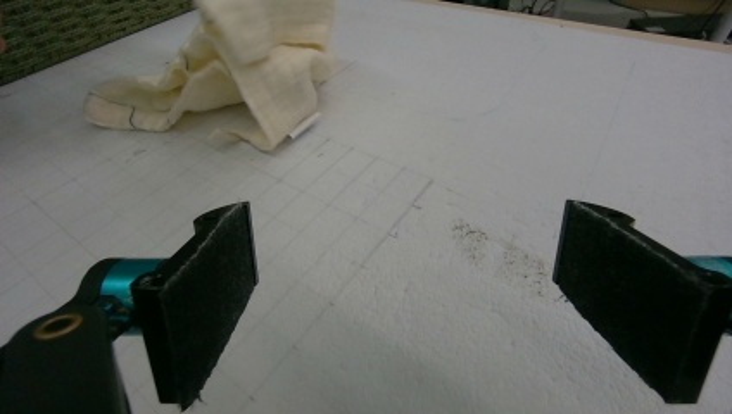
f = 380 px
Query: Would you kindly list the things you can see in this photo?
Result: I can see a crumpled cream fabric item, a white surface with grid lines and dark specks, two gripper fingers, and a green textured area in the top left corner.
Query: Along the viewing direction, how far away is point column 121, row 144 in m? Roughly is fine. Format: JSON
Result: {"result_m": 0.26}
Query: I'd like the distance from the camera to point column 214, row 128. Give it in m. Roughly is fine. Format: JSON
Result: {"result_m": 0.27}
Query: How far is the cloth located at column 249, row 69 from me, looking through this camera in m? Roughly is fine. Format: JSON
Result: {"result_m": 0.23}
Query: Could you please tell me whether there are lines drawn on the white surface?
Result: Yes, there are thin lines forming a grid on part of the white surface.
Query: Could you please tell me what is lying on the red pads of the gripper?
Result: The gripper's pads are black, and nothing is lying on them.
